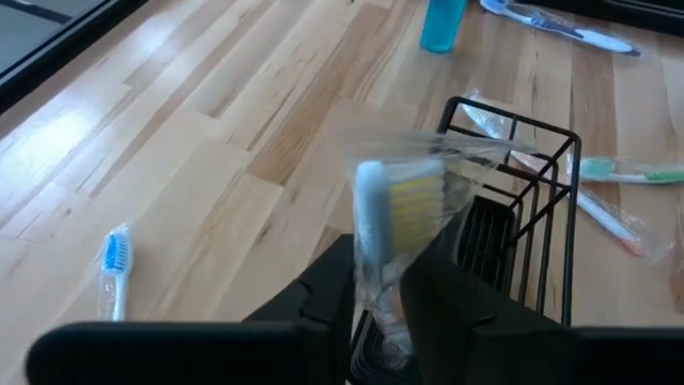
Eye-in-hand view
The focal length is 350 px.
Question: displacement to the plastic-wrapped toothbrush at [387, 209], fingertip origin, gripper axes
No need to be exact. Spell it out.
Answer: right: zero millimetres, up: twenty-four millimetres and back: twenty-one millimetres

